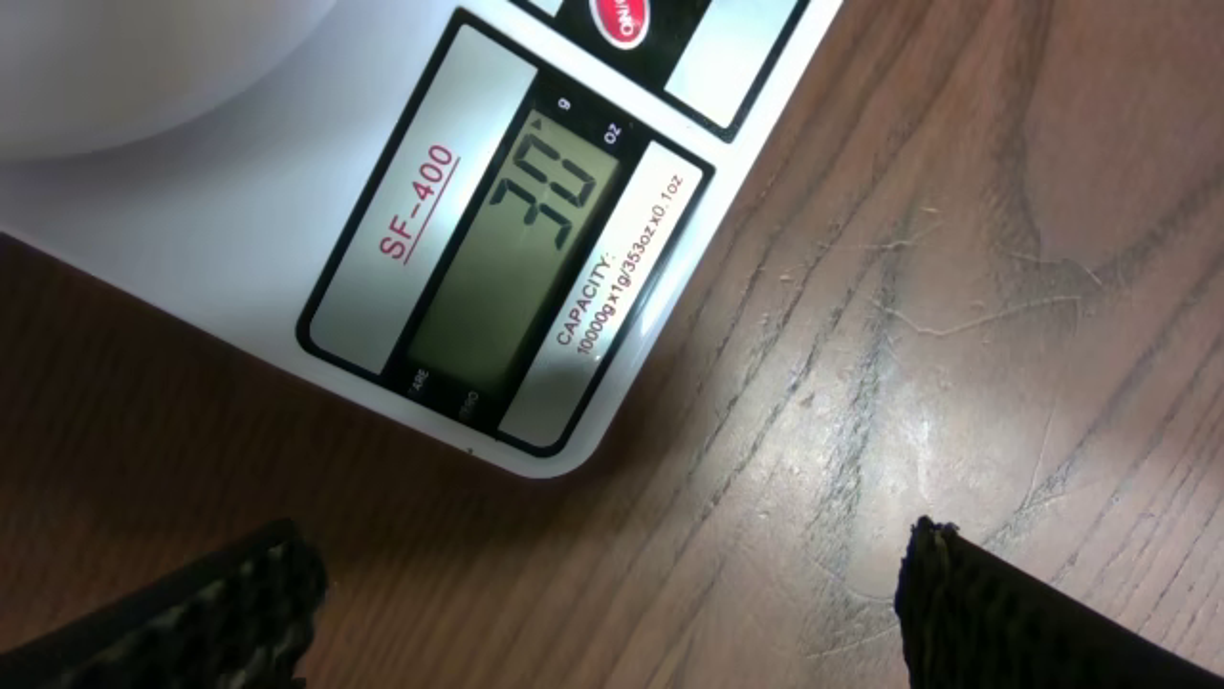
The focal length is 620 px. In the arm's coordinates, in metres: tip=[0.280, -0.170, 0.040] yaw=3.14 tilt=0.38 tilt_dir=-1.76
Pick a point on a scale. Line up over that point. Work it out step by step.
Scale: pixel (427, 221)
Where the gripper would land: (595, 470)
Offset right in the image ~ -0.033 m
Offset up in the image ~ 0.054 m
Image right, in the arm's axes = (cos(yaw), sin(yaw)) = (cos(3.14), sin(3.14)) = (-1.000, 0.002)
Image up, in the arm's axes = (-sin(yaw), cos(yaw)) = (-0.002, -1.000)
Move = offset right * image right + offset up * image up = -0.033 * (-1.000, 0.002) + 0.054 * (-0.002, -1.000) = (0.033, -0.054) m
Target = tip + move = (0.280, -0.170) + (0.033, -0.054) = (0.313, -0.224) m
Distance to move = sqrt(0.033**2 + (-0.054)**2) = 0.063 m
Lined up to begin with (within 0.02 m)? 0.063 >= 0.02, so no
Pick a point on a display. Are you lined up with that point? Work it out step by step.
Display: pixel (528, 228)
Where the gripper would land: (595, 470)
Offset right in the image ~ -0.014 m
Offset up in the image ~ 0.053 m
Image right, in the arm's axes = (cos(yaw), sin(yaw)) = (cos(3.14), sin(3.14)) = (-1.000, 0.002)
Image up, in the arm's axes = (-sin(yaw), cos(yaw)) = (-0.002, -1.000)
Move = offset right * image right + offset up * image up = -0.014 * (-1.000, 0.002) + 0.053 * (-0.002, -1.000) = (0.014, -0.053) m
Target = tip + move = (0.280, -0.170) + (0.014, -0.053) = (0.294, -0.223) m
Distance to move = sqrt(0.014**2 + (-0.053)**2) = 0.055 m
Lined up (within 0.02 m)? 0.055 >= 0.02, so no
